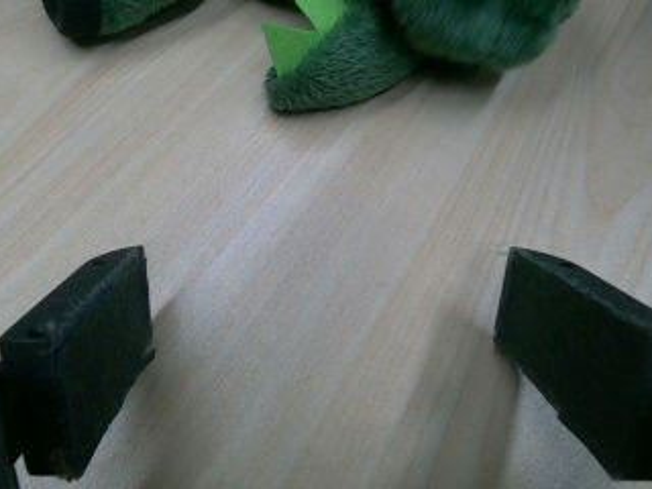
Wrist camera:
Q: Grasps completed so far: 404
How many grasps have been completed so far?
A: So far, 404 grasps have been completed.
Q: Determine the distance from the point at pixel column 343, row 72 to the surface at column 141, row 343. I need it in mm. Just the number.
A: 91
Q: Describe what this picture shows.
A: A gripper's two dark jaws are open over a pale wood-grain surface, with part of a fuzzy green plush toy at the top of the view.
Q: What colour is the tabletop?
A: Light beige
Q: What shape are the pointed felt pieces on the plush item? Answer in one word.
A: Triangular
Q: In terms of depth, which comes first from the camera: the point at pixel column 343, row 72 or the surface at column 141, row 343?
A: surface at column 141, row 343
